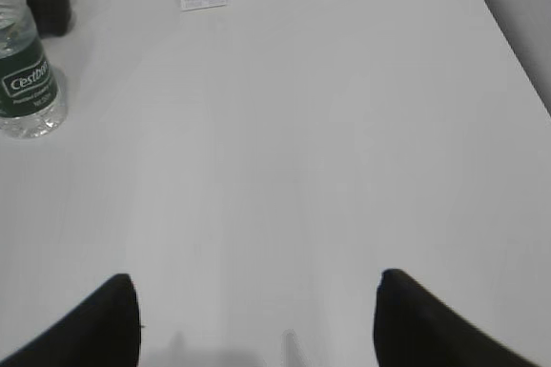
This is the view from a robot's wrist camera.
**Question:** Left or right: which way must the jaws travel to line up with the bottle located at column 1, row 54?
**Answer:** left

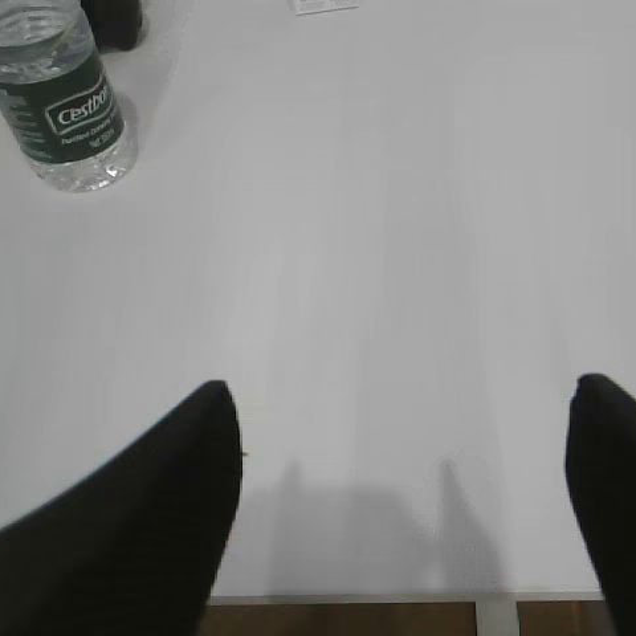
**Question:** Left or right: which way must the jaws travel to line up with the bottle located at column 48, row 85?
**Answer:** left

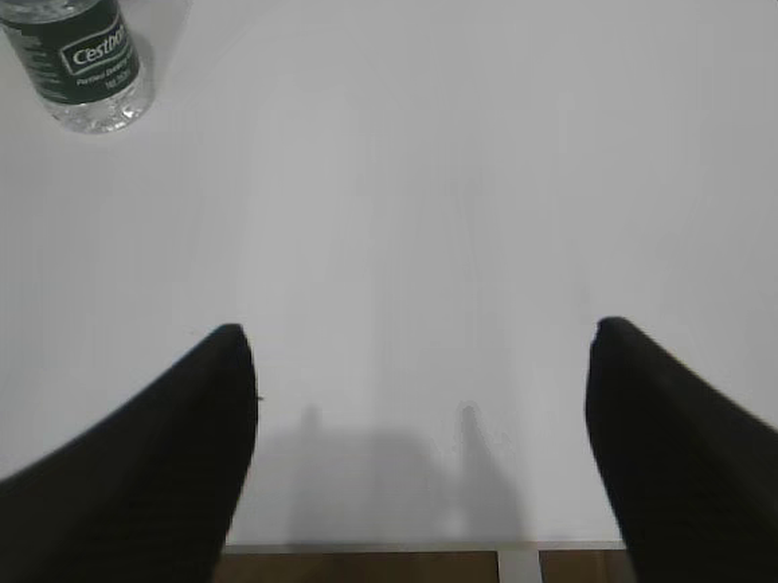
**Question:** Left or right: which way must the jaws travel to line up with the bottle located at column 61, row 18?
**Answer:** left

